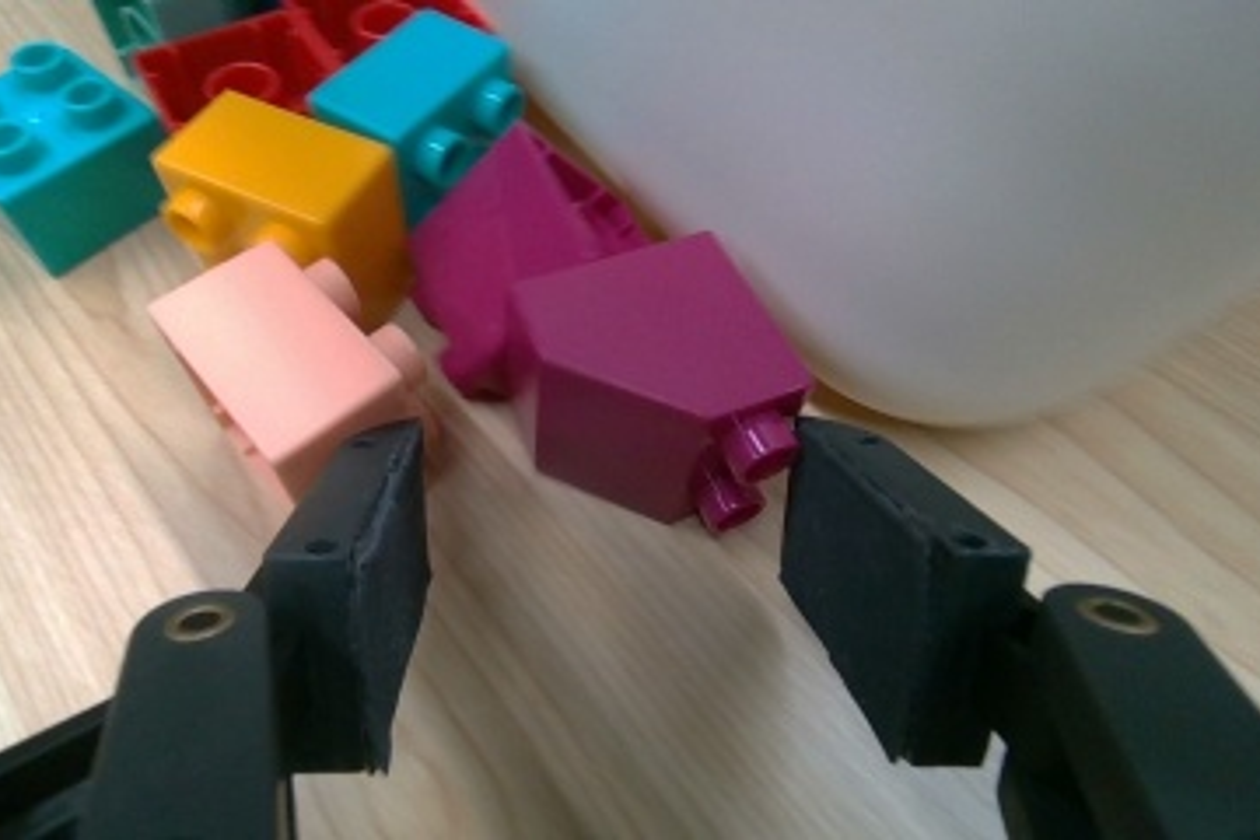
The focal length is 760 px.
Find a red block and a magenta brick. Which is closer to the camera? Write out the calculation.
Red block: pixel (267, 57), depth ~ 14.4 cm
Magenta brick: pixel (659, 372), depth ~ 8.7 cm
Comparison: 8.7 < 14.4
Closer to the camera: magenta brick
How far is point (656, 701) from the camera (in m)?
0.106
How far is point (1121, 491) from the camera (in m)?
0.126
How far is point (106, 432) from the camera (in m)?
0.125
